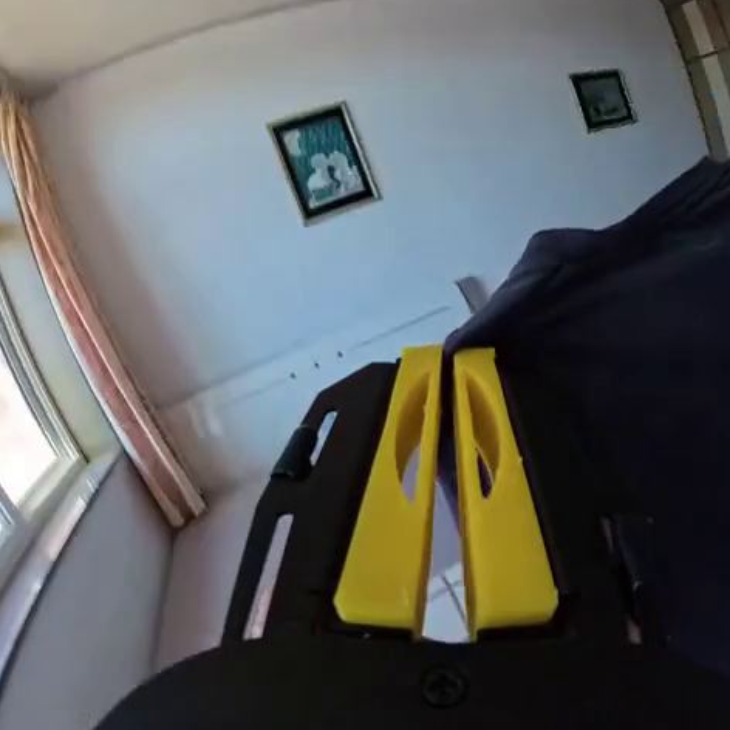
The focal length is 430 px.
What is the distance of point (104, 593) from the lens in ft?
4.19

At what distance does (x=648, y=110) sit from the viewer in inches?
108.03

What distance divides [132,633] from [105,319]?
160.6 cm

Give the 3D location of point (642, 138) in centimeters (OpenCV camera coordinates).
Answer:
(223.7, -187.9, 278.2)

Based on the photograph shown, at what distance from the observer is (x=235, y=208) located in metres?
2.26

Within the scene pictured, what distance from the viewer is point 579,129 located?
2624mm

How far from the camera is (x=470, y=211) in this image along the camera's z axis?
257.9 cm

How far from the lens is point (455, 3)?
86.60 inches

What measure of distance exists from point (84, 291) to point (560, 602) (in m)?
2.34

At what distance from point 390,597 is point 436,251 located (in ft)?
8.73

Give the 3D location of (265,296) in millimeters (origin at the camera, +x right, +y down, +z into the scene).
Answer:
(-569, -383, 2414)

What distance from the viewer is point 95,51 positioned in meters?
1.69

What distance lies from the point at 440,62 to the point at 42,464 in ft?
10.56

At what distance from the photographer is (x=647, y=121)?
276.0cm

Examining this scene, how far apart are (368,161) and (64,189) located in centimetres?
174.1

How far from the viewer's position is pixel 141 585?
1.54 metres

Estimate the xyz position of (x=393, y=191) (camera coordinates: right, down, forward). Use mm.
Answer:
(153, -1029, 2442)

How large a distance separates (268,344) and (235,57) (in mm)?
1654
